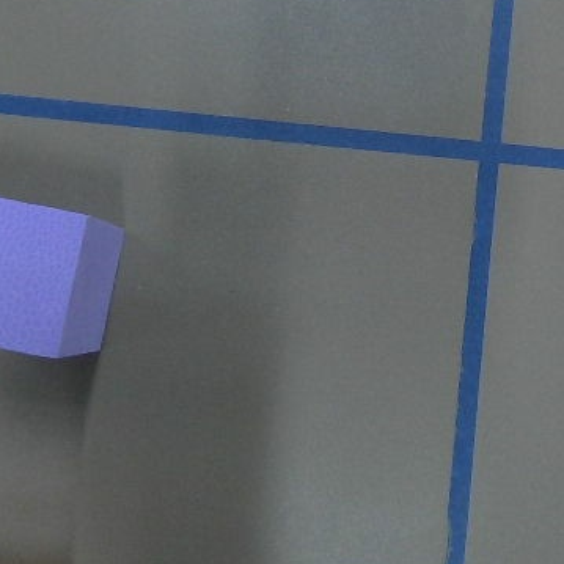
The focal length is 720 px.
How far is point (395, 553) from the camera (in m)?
0.347
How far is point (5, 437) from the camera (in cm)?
35.0
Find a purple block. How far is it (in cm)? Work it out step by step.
Position in the image: (19, 280)
Opposite edges: (5, 348), (34, 205)
Apparent span = √((34 - 5)² + (348 - 205)²) = 146 px
Real span ≈ 5.9 cm
Distance = focal length × real span / apparent span = 720 × 5.9 / 146 = 29.1 cm
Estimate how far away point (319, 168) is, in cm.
36.0
